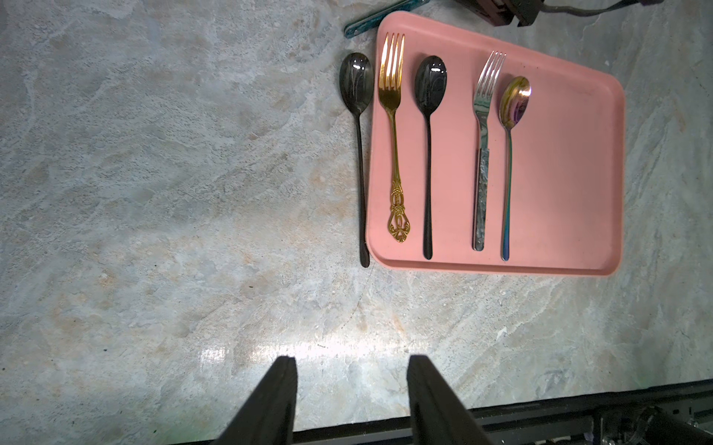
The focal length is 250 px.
Looking at this photo, what's the depth of the rainbow spoon located at (515, 101)?
Answer:
310 millimeters
Pixel (521, 158) and pixel (354, 73): which one is nearer to the camera?
Answer:
pixel (354, 73)
Say how far the rainbow spoon located at (515, 101) is from pixel (89, 58).
Answer:
446 millimeters
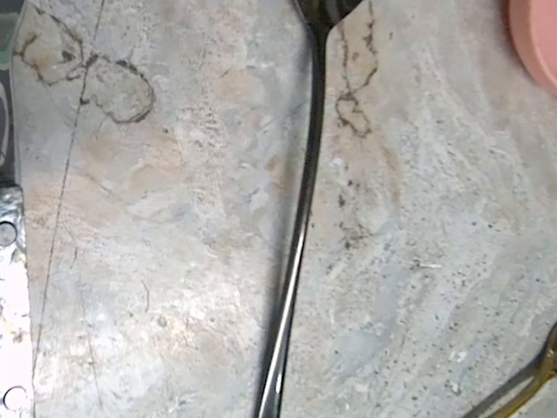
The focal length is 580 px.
Looking at this photo, what's the depth of pixel (97, 96)?
Answer:
162 millimeters
Pixel (468, 251) and pixel (281, 143): which one is nearer to the camera?
Answer:
pixel (281, 143)
Say how far pixel (468, 251) is from pixel (307, 42).
Answer:
107 millimeters
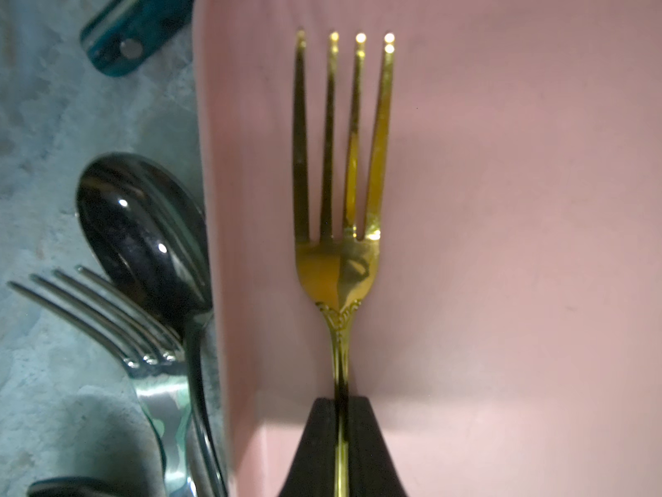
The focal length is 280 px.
Looking at this photo, what's the depth of pixel (233, 470)?
Answer:
101 millimeters
Say how far the gold fork located at (342, 266) is from pixel (192, 288).
Answer:
50 millimeters
